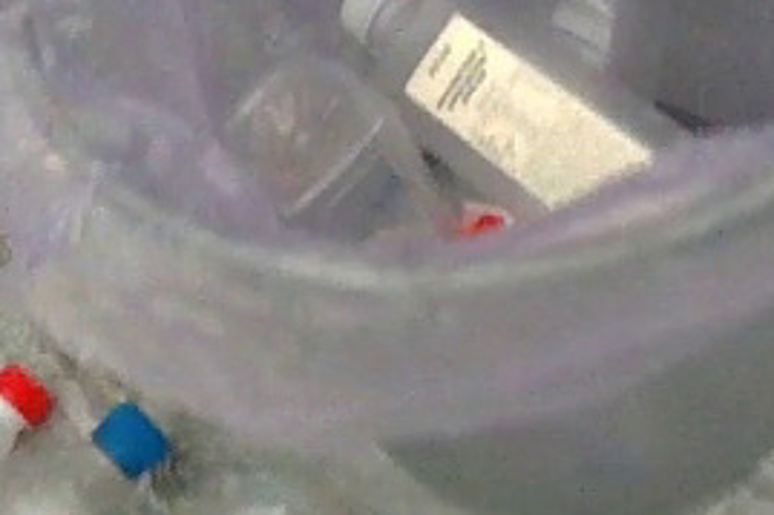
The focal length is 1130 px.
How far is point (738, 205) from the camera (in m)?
0.22
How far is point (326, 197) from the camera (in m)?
0.37
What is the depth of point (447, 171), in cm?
39.8
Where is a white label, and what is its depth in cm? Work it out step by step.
Location: (487, 93)
Edge pixels: (495, 166), (554, 84)
Apparent size = sqrt((554 - 495)^2 + (166 - 84)^2) = 101 px
True size ≈ 3.3 cm
Depth = focal length * true size / apparent size = 1130 * 3.3 / 101 = 36.9 cm
